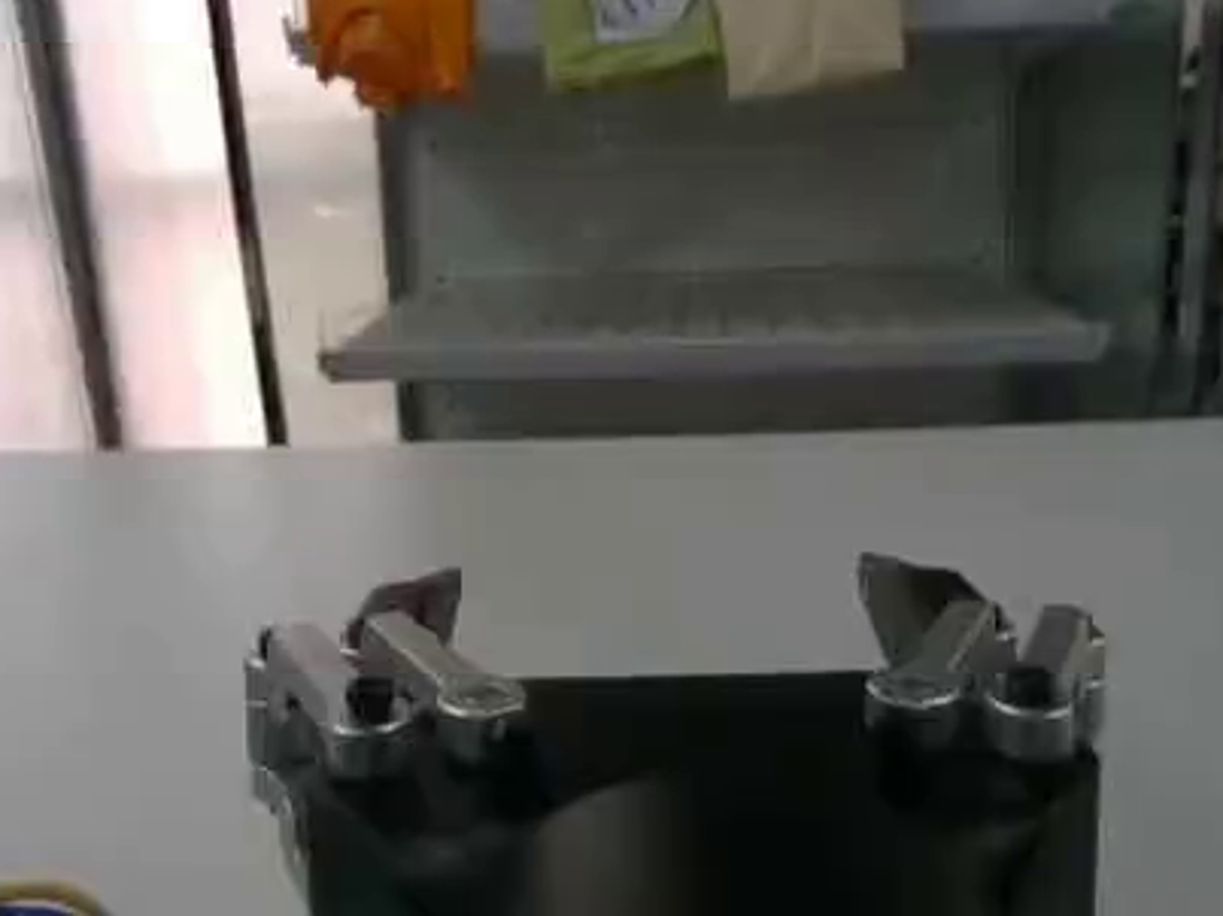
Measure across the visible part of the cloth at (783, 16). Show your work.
True span ≈ 18.8 cm
Endpoints: (721, 25), (899, 1)
Apparent span = √((899 − 721)² + (25 − 1)²) = 180 px
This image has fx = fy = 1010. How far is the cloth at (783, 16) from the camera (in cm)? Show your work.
Distance from the camera = focal length × true span ÷ apparent span = 1010 × 18.8 ÷ 180 = 105.5 cm
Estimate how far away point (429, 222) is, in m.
1.53
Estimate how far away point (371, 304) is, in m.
1.80
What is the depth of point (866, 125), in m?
1.44
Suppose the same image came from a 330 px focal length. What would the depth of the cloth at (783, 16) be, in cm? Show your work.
Distance from the camera = focal length × true span ÷ apparent span = 330 × 18.8 ÷ 180 = 34.5 cm
